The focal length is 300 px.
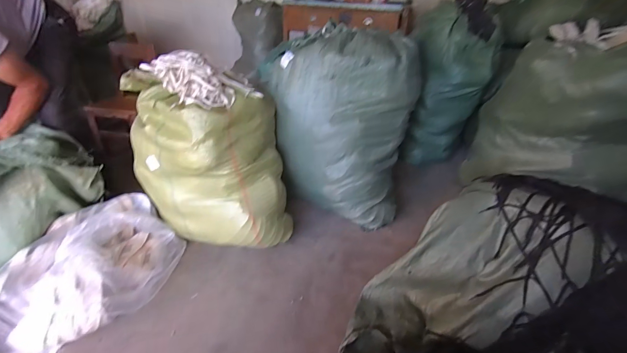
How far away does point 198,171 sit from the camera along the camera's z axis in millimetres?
957

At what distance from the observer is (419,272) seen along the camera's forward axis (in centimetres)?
96.6

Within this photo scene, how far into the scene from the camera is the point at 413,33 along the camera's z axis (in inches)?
89.10

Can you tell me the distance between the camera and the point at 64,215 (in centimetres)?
108.8

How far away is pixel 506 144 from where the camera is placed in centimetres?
137.8

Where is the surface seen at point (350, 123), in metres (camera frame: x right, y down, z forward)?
(0.146, -0.212, 1.183)

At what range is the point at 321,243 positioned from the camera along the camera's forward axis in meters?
1.272

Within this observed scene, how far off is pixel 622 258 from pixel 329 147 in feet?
3.132

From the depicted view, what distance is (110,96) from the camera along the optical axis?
207.5 centimetres

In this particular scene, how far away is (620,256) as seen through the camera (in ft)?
2.724

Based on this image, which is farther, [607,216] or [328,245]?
[328,245]

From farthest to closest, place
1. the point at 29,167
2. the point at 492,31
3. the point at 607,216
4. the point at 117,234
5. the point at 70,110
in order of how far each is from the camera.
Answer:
the point at 492,31
the point at 70,110
the point at 117,234
the point at 29,167
the point at 607,216

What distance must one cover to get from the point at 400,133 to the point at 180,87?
88.1 cm

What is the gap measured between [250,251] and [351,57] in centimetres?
84.7

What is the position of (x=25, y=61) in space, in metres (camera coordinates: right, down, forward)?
(-1.021, -0.408, 1.050)

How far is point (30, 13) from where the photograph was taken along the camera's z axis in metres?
1.091

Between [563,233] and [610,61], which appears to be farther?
[610,61]

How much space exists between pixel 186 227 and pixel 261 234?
295 millimetres

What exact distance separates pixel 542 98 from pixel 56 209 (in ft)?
6.000

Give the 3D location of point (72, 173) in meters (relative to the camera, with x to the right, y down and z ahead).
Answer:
(-0.844, -0.009, 1.039)

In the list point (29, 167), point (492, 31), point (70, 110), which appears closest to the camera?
point (29, 167)

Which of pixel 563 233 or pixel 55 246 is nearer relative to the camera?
pixel 563 233

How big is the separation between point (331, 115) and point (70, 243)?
39.02 inches
